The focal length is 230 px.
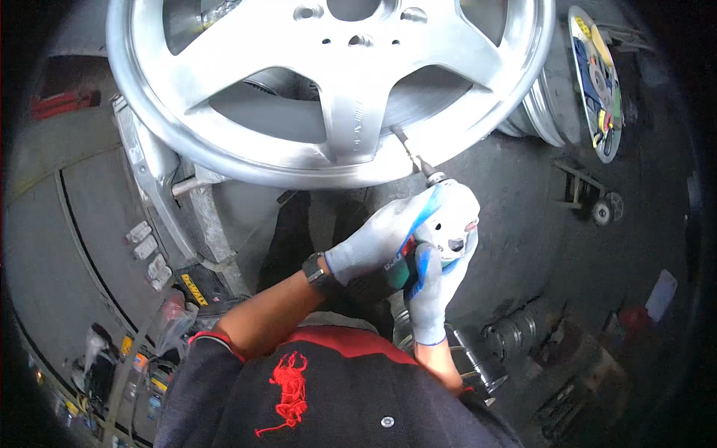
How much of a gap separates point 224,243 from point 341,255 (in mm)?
1141

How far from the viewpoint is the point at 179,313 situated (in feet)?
2.824

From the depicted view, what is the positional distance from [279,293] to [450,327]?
157.4cm

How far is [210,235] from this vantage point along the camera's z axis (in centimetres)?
112.1

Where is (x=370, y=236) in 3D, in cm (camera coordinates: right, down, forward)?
(2.0, 0.9, 26.2)

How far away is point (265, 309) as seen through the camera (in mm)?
260

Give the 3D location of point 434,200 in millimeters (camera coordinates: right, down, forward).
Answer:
(87, -30, 231)

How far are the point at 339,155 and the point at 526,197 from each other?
161.4 cm

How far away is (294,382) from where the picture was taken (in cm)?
17.7

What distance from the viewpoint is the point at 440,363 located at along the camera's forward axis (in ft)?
0.985

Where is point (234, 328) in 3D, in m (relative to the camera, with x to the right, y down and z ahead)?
(-0.157, 0.131, 0.253)

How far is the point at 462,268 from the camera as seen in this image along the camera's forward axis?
0.273m

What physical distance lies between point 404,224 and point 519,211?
158.3 cm

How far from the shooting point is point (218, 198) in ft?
3.483

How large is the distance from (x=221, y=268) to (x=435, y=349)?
0.484 metres

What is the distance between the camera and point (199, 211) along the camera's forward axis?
3.457 ft

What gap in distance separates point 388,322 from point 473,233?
0.337m

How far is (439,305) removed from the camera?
0.277 meters
